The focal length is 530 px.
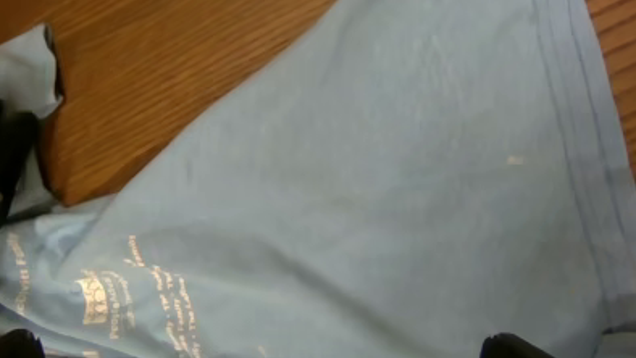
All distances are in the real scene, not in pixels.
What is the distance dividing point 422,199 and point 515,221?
47 mm

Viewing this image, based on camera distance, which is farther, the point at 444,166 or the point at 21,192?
the point at 21,192

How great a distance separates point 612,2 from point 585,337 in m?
0.163

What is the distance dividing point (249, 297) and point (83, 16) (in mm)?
222

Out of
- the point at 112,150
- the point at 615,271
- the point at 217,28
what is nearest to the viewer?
the point at 615,271

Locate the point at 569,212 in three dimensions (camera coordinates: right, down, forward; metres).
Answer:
(0.123, 0.016, 0.272)

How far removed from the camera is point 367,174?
0.978 feet

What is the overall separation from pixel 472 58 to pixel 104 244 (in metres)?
0.263

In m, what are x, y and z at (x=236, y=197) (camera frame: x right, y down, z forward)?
(-0.051, 0.011, 0.323)

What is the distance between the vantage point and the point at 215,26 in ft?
1.044

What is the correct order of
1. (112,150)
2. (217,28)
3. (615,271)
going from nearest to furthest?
1. (615,271)
2. (217,28)
3. (112,150)

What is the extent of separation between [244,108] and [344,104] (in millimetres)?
62

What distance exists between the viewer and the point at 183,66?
1.072 feet

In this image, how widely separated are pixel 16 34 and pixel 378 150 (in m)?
0.280

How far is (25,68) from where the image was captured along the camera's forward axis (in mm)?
359

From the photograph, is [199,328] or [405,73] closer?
[405,73]

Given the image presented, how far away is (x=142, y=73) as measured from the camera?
335 millimetres

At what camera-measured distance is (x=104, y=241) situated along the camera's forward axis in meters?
0.353

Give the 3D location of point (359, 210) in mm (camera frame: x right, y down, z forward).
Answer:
(22, 18, 301)

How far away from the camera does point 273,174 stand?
314mm

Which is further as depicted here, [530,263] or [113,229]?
[113,229]

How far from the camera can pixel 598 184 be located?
0.268 metres

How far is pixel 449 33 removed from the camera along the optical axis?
0.281 m
